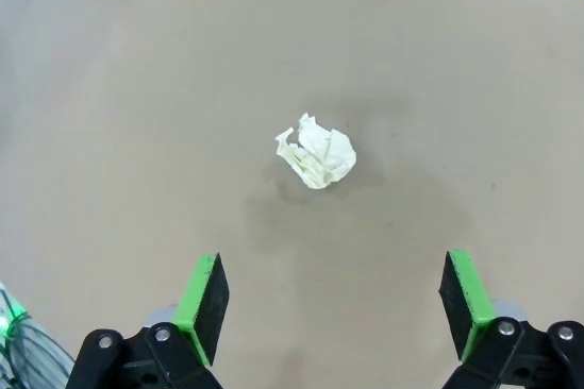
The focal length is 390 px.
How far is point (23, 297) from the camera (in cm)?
31.7
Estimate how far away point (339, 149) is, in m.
0.274
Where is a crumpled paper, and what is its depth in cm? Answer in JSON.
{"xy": [316, 155], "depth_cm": 28.2}
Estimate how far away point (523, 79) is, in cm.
29.7
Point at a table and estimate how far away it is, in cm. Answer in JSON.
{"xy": [479, 101], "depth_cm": 29.8}
